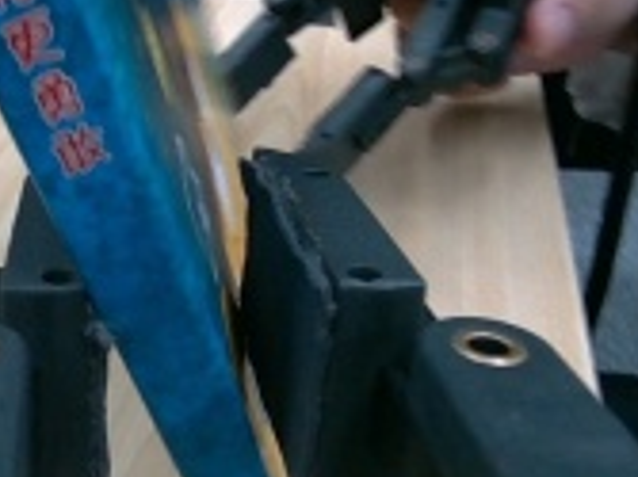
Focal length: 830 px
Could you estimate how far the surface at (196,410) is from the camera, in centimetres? Roughly 8.7 cm from the viewpoint.
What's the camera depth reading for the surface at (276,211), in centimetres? The surface at (276,211) sits about 9.8 cm away.
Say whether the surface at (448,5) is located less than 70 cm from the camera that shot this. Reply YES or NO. YES
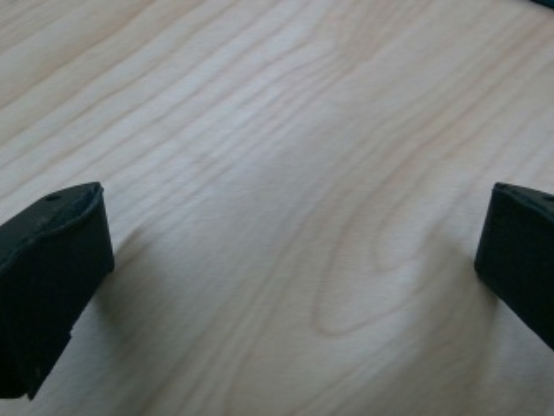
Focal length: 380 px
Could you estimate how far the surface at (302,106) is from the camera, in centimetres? Roughly 11.4 cm from the viewpoint.
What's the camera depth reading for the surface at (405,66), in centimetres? The surface at (405,66) sits about 12.0 cm away.
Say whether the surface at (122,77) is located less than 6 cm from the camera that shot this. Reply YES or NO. NO
